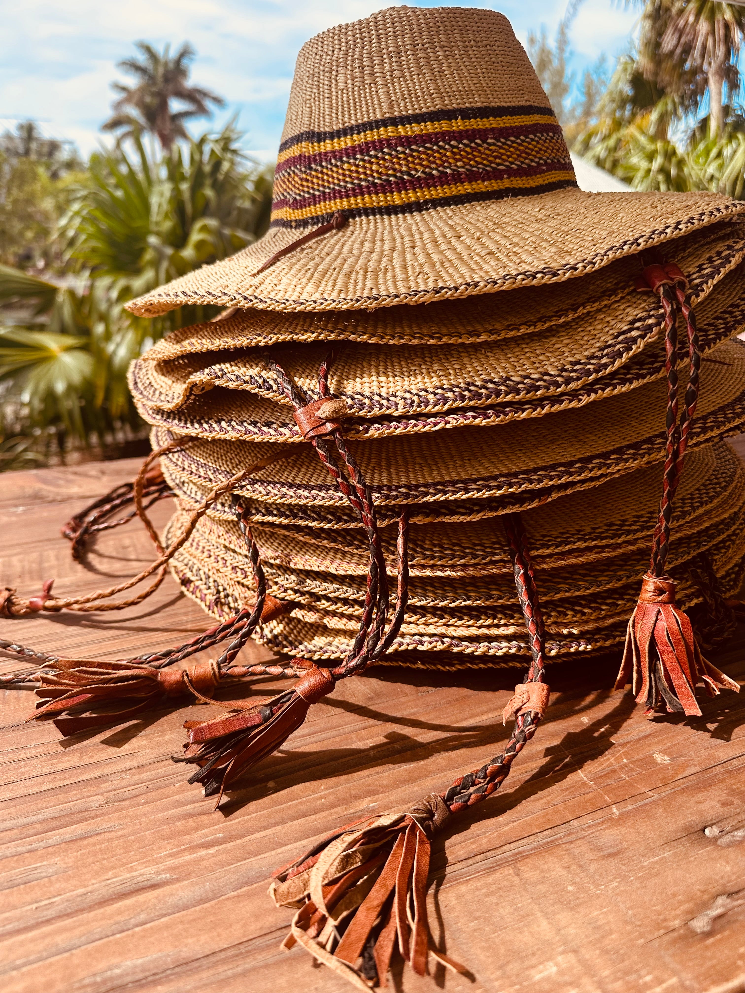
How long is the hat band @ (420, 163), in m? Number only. 0.177
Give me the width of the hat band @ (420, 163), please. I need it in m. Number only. 0.057
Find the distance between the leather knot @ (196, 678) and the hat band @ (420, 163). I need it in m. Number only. 0.334
